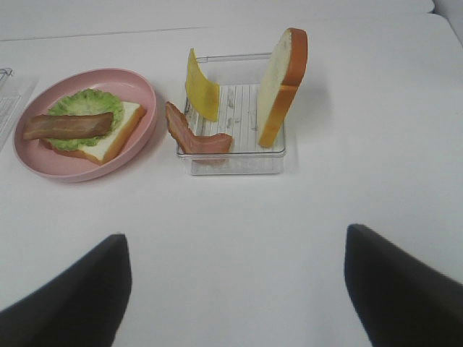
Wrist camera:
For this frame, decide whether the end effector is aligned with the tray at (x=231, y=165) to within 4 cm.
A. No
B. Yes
A. No
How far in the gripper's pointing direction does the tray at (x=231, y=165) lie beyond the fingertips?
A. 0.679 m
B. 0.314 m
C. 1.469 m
B. 0.314 m
